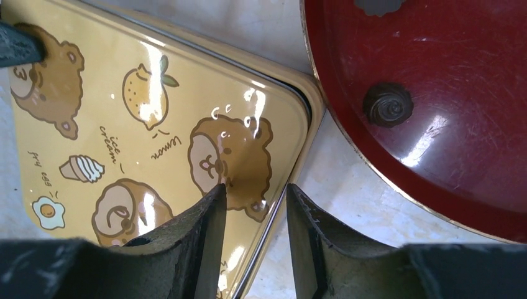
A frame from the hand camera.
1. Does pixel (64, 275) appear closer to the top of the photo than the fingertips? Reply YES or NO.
NO
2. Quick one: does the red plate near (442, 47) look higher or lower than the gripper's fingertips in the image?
Higher
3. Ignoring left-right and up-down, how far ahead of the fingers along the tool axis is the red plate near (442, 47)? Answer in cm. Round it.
About 7 cm
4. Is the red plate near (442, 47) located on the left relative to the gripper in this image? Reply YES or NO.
NO
